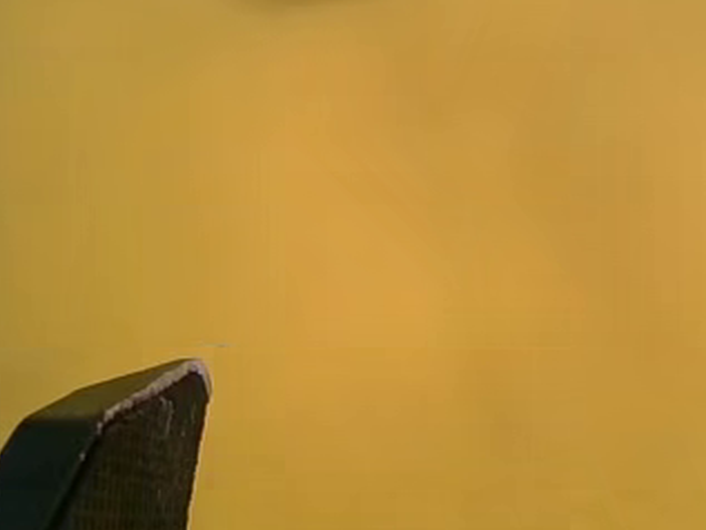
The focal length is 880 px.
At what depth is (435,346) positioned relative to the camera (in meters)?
0.17

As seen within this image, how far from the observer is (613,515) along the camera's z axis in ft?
0.49

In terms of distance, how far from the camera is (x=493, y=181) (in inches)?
6.85

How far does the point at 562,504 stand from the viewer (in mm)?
154

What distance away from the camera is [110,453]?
76 millimetres

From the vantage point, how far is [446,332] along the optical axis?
0.17 m
